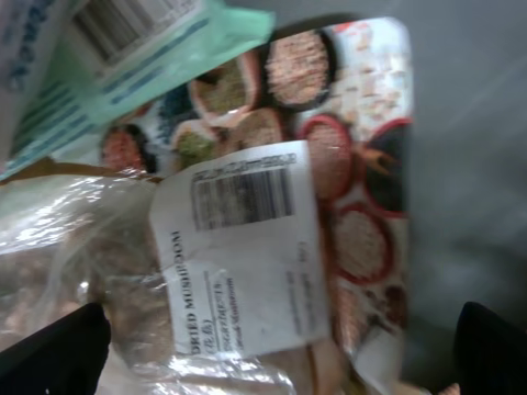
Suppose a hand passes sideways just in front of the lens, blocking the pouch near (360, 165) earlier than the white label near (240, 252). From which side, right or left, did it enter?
right
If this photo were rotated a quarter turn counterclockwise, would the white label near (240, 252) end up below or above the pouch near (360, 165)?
below
